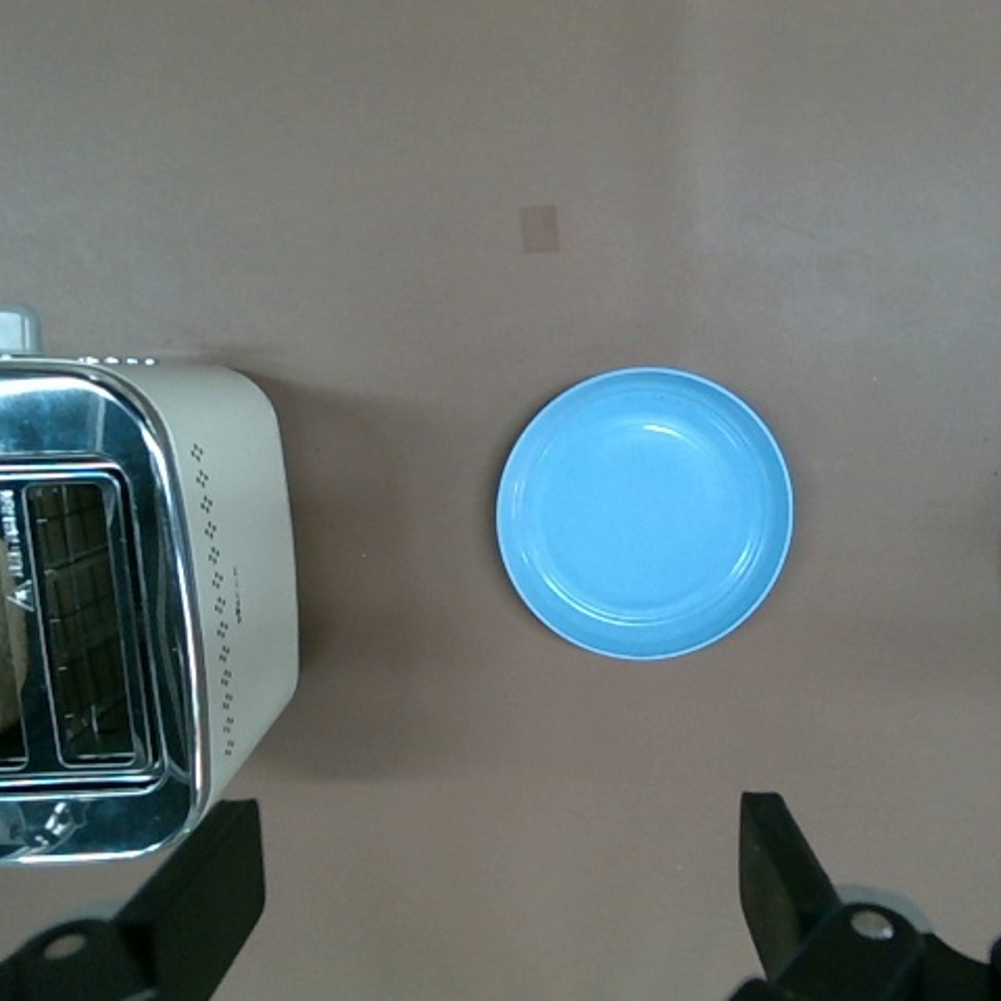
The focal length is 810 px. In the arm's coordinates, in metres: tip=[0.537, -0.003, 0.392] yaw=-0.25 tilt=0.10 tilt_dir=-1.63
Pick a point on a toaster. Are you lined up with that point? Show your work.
Toaster: pixel (126, 478)
Where the gripper would land: (531, 497)
Error right in the image ≈ -0.184 m
Error up in the image ≈ 0.041 m
Image right, in the arm's axes = (cos(yaw), sin(yaw)) = (cos(-0.25), sin(-0.25)) = (0.969, -0.247)
Image up, in the arm's axes = (-sin(yaw), cos(yaw)) = (0.247, 0.969)
Move = error right × image right + error up × image up = -0.184 × (0.969, -0.247) + 0.041 × (0.247, 0.969) = (-0.168, 0.085) m
Goal = tip + move = (0.537, -0.003) + (-0.168, 0.085) = (0.369, 0.082) m
Distance to move = √((-0.168)² + 0.085²) = 0.188 m
Lined up (within 0.02 m)? 0.188 ≥ 0.02, so no
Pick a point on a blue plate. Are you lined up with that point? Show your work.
Blue plate: pixel (645, 489)
Where the gripper would land: (531, 497)
Error right in the image ≈ 0.078 m
Error up in the image ≈ 0.003 m
Image right, in the arm's axes = (cos(yaw), sin(yaw)) = (cos(-0.25), sin(-0.25)) = (0.969, -0.247)
Image up, in the arm's axes = (-sin(yaw), cos(yaw)) = (0.247, 0.969)
Move = error right × image right + error up × image up = 0.078 × (0.969, -0.247) + 0.003 × (0.247, 0.969) = (0.076, -0.016) m
Goal = tip + move = (0.537, -0.003) + (0.076, -0.016) = (0.613, -0.019) m
Distance to move = √(0.076² + (-0.016)²) = 0.078 m
Lined up (within 0.02 m)? 0.078 ≥ 0.02, so no
